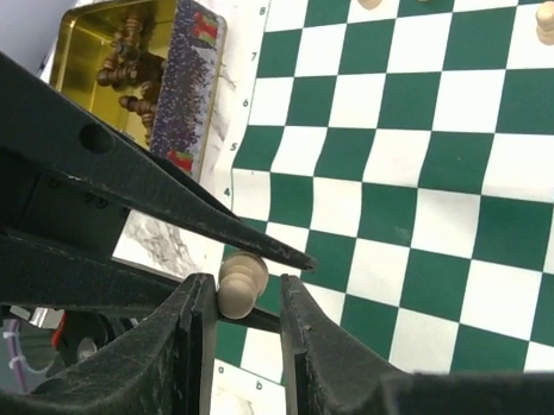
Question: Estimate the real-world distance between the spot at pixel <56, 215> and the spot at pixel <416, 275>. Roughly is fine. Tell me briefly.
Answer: Approximately 216 mm.

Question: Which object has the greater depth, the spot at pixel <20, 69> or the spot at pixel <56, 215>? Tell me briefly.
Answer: It would be the spot at pixel <56, 215>.

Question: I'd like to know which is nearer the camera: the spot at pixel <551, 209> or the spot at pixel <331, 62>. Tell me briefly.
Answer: The nearer one is the spot at pixel <551, 209>.

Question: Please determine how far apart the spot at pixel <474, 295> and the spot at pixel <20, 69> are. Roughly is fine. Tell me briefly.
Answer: The distance is about 254 mm.

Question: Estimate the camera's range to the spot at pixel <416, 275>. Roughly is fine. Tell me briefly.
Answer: Around 312 mm.

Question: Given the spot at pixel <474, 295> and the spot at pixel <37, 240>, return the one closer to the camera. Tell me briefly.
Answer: The spot at pixel <37, 240>.

